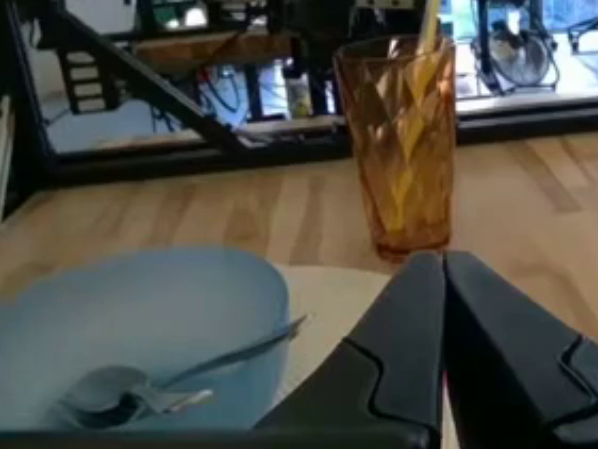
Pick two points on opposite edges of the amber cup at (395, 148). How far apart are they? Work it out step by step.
Physical span ≈ 7.4 cm
Edge pixels: (353, 155), (454, 139)
Apparent span = √((454 - 353)² + (155 - 139)²) = 102 px
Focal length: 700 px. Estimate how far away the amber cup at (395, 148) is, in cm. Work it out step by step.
Depth = focal length · physical span / apparent span = 700 · 7.4 / 102 = 50.8 cm
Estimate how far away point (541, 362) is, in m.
0.070
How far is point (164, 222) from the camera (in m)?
0.640
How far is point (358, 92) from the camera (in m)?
0.480
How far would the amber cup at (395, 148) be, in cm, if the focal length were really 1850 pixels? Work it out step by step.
Depth = focal length · physical span / apparent span = 1850 · 7.4 / 102 = 134.2 cm
